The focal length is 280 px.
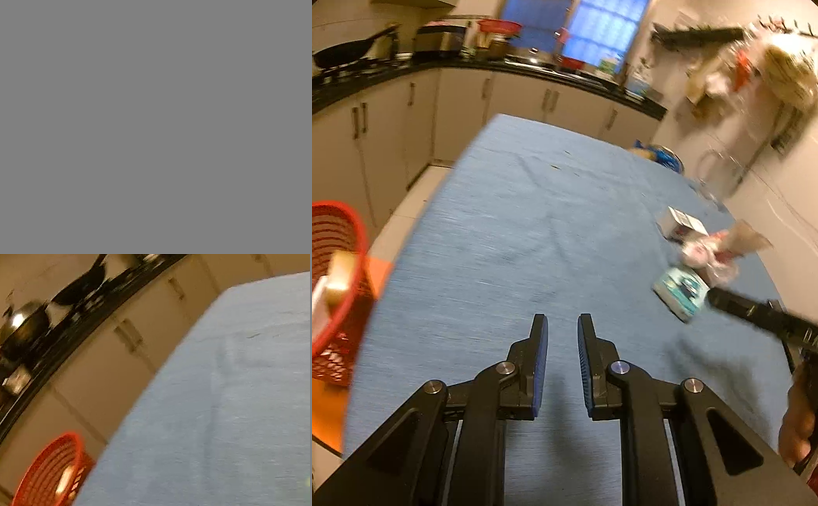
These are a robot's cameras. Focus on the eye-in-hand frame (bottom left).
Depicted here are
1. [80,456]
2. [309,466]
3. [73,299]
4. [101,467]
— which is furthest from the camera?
[73,299]

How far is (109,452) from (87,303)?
3.335 feet

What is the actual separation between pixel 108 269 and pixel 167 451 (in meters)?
1.748

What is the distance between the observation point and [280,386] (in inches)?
10.01

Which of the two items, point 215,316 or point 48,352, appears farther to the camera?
point 48,352

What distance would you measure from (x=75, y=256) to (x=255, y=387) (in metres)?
1.682

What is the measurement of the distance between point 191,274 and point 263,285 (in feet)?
3.457

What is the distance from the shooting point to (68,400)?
0.952 metres

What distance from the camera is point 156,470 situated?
0.865 ft

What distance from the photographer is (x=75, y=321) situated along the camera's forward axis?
114.8cm

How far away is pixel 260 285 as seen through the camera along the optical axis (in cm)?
50.7

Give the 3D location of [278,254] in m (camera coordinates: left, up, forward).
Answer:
(-0.592, 0.708, 1.253)

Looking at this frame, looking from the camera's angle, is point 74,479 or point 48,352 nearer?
point 74,479

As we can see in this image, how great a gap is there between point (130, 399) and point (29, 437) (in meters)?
0.455

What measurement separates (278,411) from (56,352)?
890mm

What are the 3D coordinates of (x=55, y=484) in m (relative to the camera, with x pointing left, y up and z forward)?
(0.212, -0.196, 0.507)

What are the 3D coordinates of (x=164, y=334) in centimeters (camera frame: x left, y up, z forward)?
(-3.7, 22.0, 130.7)

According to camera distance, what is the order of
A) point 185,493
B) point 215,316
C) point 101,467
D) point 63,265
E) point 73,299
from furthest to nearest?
point 63,265
point 73,299
point 215,316
point 101,467
point 185,493

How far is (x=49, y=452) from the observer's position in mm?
501

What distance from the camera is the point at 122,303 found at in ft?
3.770

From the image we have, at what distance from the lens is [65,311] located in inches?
57.65

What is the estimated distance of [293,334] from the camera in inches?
12.31

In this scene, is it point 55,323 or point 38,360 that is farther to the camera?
point 55,323
